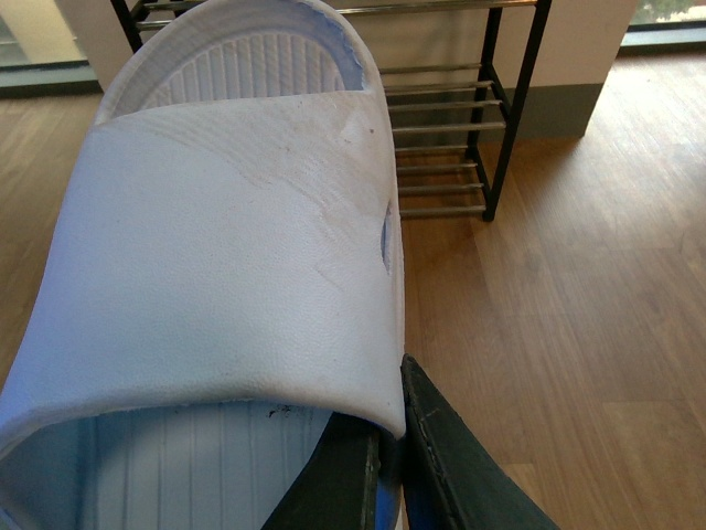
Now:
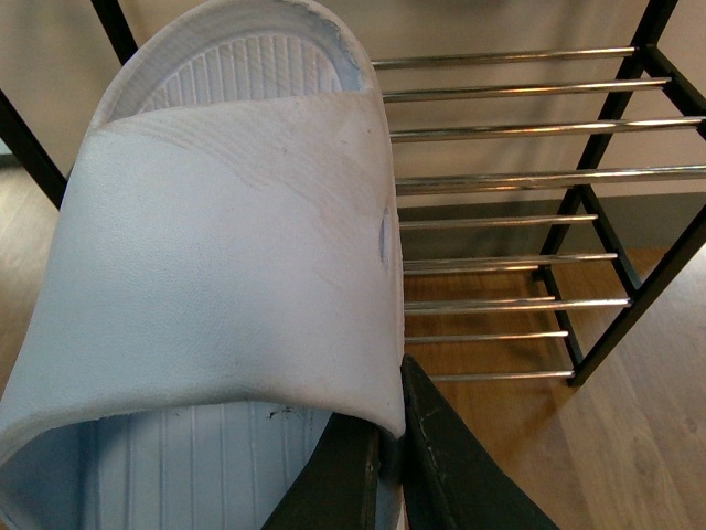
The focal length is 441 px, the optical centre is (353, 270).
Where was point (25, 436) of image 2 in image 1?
[24, 432]
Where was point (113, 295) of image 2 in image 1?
[114, 288]
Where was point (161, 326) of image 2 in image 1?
[164, 319]
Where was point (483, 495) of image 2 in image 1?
on the gripper
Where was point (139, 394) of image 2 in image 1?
[140, 389]
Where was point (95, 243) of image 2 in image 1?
[96, 235]
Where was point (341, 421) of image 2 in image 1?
on the gripper
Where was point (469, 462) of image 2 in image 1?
on the gripper
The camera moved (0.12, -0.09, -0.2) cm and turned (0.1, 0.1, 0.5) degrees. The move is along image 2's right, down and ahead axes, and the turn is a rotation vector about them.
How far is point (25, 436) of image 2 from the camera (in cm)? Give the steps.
Same point in image 1: (24, 432)
Lens distortion: small
With the camera's turn undone = (24, 432) rotated by (-0.1, -0.1, -0.5) degrees = (24, 436)
Disparity in x = 24 − 25 = -1 px, too small to triangulate
Depth by eye ≈ 7.4 cm
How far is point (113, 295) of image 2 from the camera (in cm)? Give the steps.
Same point in image 1: (114, 288)
Lens distortion: small
With the camera's turn undone = (114, 288) rotated by (-0.1, -0.1, -0.5) degrees = (113, 291)
Disparity in y = 291 − 295 = -4 px, too small to triangulate
Depth by eye ≈ 7.6 cm
